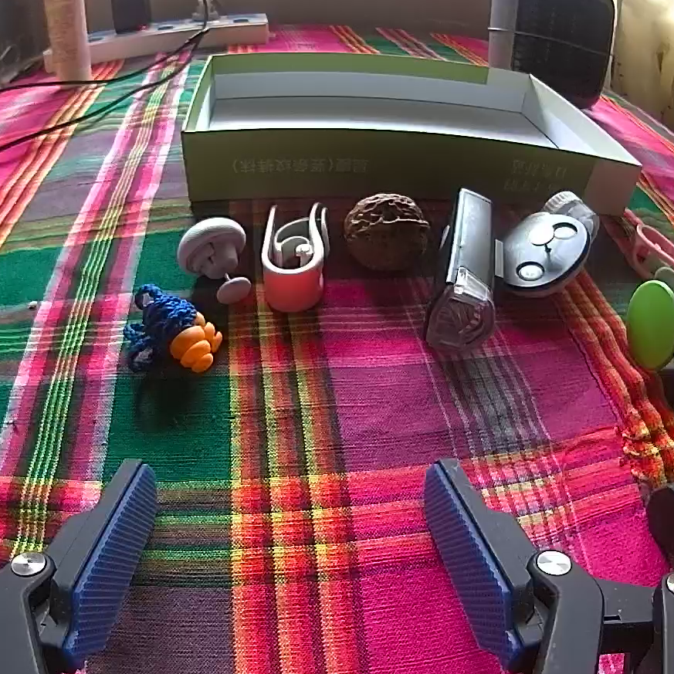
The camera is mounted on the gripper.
Is the walnut at (385, 231) under 2 cm across? (Y/N) Answer: N
With the blue-orange charm at (175, 339) as reference, answer right or left: where is the small heater at (553, 26) in the image? Answer: right
In the wrist camera's frame, what's the left/right, up/down and forward/back translation from the green-white spool at (673, 327) to the grey spool at (214, 254)? Answer: 16.1 cm to the left, then 2.5 cm up, then 3.4 cm forward
Which horizontal direction in the frame leads the small heater at (553, 26) to the walnut at (385, 231)? Answer: left
